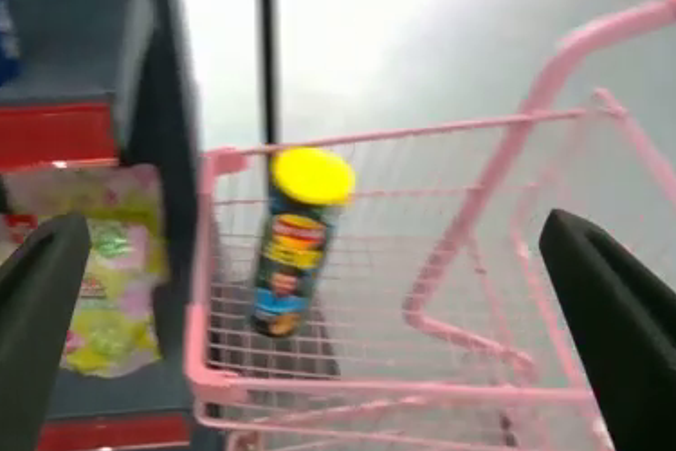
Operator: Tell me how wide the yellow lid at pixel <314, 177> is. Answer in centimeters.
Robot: 7.0 cm.
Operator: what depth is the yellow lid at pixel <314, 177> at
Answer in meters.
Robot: 0.504 m.
